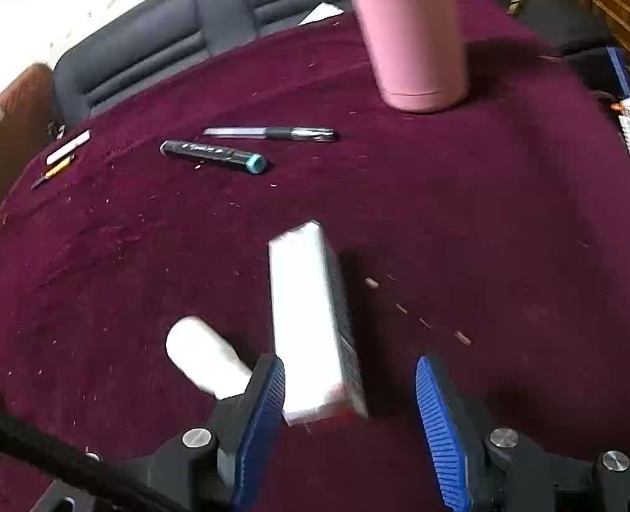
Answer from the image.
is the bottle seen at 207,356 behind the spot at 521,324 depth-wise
Yes.

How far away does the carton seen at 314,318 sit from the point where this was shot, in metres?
That's 0.16 meters.

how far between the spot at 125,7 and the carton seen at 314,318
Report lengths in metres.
Roughly 1.75 meters.

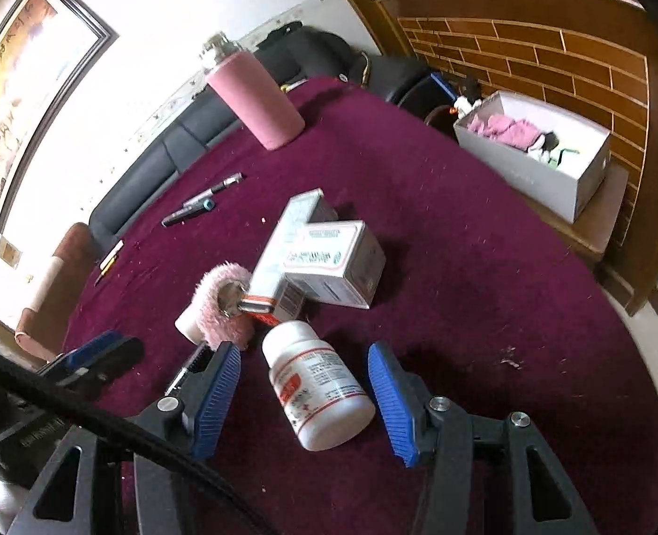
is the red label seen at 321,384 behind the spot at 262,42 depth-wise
No.

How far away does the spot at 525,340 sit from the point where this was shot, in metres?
That's 0.10 meters.

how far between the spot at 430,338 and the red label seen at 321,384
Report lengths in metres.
Roughly 0.06 meters.

